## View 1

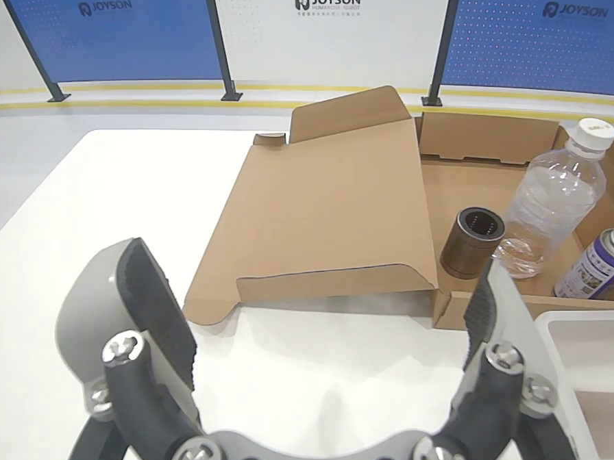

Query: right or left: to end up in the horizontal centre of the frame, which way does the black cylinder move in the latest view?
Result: left
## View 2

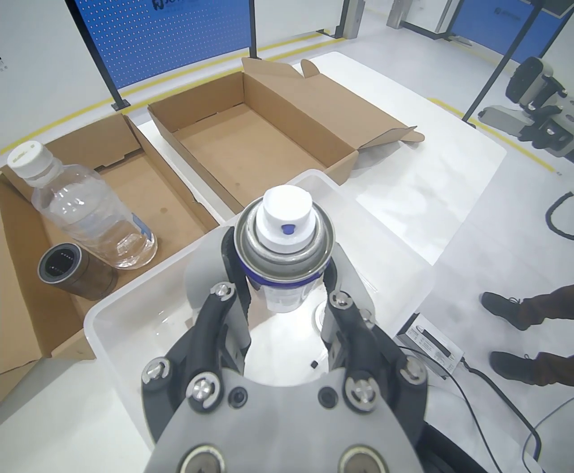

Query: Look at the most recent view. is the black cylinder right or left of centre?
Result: left
